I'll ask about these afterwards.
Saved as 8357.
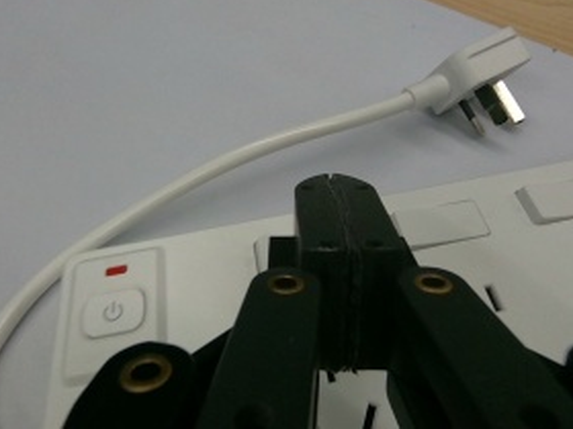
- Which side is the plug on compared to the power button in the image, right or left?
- right
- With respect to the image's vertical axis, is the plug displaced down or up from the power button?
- up
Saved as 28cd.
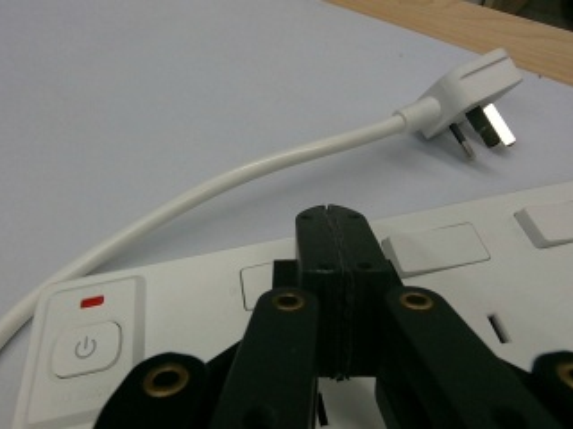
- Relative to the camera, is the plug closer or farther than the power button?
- farther
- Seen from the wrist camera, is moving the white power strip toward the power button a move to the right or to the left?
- left
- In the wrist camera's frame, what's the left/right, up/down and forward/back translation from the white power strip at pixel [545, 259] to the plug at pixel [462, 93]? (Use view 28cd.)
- 0.8 cm left / 6.0 cm up / 3.7 cm forward
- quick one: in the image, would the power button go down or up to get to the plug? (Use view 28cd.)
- up
